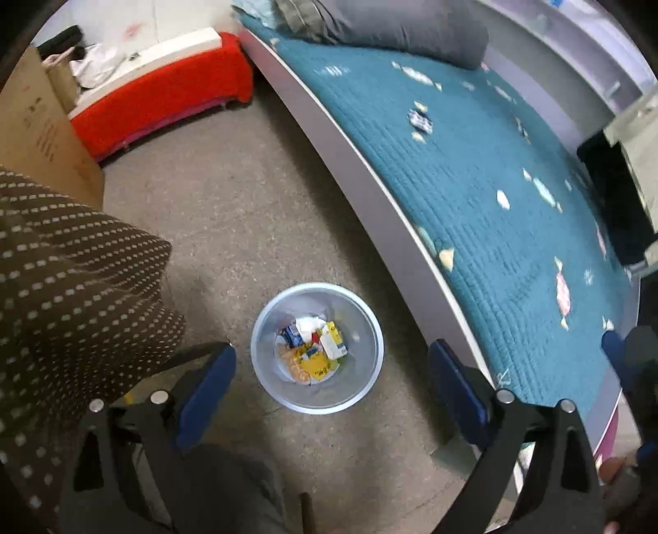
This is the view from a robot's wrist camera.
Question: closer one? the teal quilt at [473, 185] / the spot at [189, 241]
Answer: The teal quilt at [473, 185]

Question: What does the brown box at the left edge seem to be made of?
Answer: It seems to be made of cardboard.

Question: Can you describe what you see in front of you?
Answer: I'm looking down at a bedroom floor with a pale round bin holding a few small colourful items. On the right is a bed with a teal cover and a grey pillow, with several small wrapped items scattered on it. On the left are brown fabric with pale dots, a cardboard box and something covered in bright red fabric.

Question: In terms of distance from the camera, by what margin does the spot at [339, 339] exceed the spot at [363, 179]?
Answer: 19.7 centimetres

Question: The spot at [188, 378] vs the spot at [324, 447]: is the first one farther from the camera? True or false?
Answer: False

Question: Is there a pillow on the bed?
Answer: Yes, there is a grey pillow at the far end of the bed.

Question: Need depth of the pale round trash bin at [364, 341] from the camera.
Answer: 53.0 centimetres

